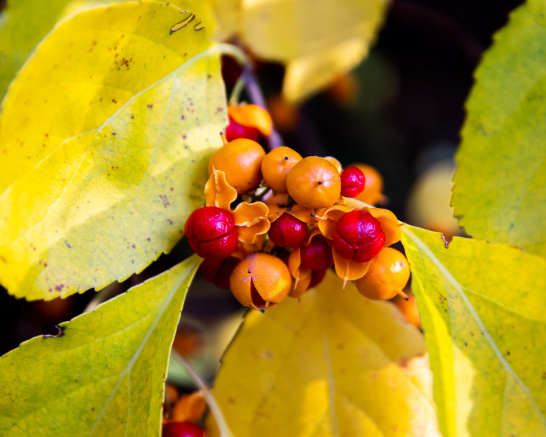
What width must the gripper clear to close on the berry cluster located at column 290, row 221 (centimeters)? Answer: I'd say 2.9 cm.
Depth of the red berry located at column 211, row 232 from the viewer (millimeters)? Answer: It's roughly 91 mm from the lens.
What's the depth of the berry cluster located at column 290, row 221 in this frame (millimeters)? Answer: Its depth is about 93 mm.
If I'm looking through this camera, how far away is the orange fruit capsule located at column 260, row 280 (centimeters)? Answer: That's 9.2 cm.
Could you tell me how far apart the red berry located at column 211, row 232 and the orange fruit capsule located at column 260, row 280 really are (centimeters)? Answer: approx 0.9 cm
